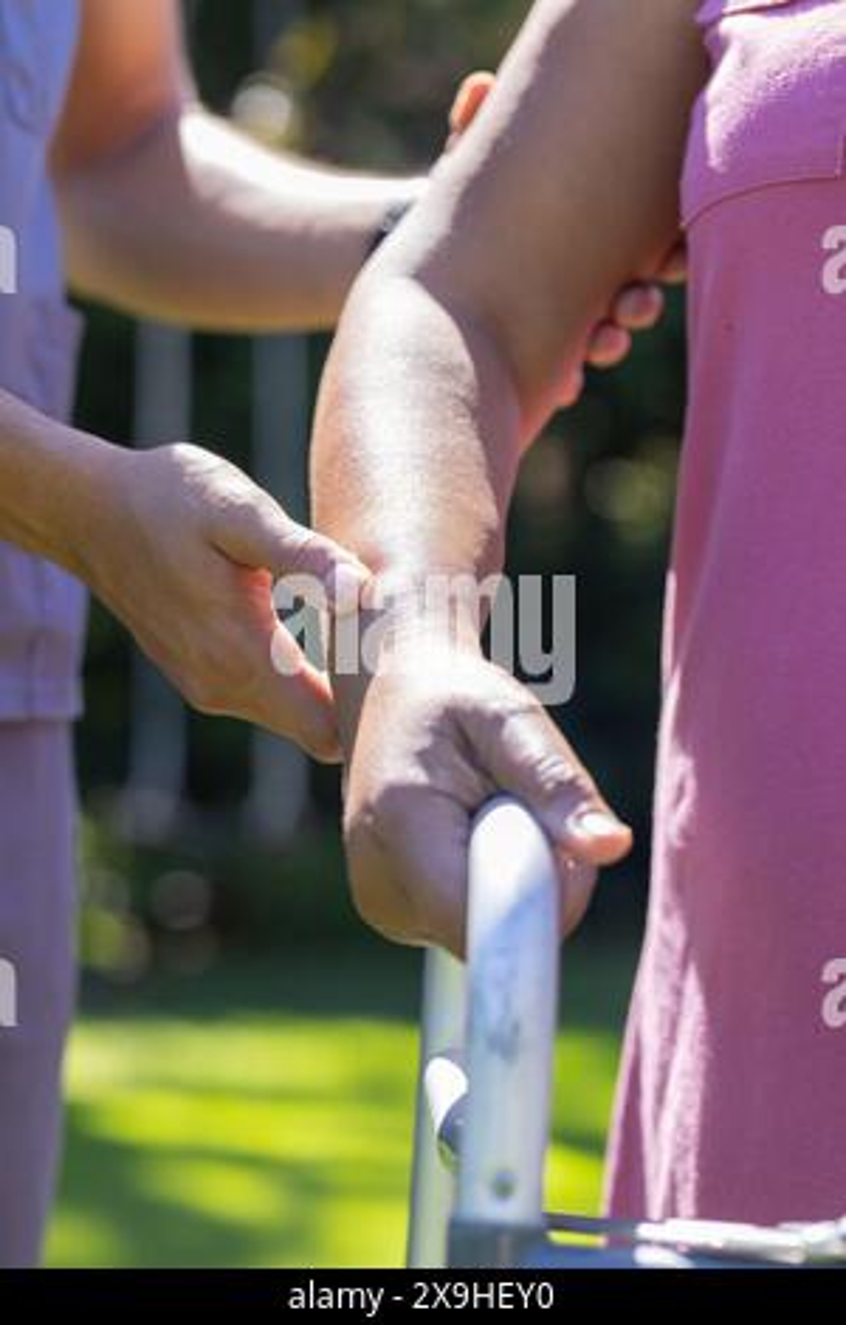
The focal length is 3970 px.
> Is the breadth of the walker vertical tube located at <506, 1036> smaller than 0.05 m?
Yep.
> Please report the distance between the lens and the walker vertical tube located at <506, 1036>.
Roughly 1.21 m.
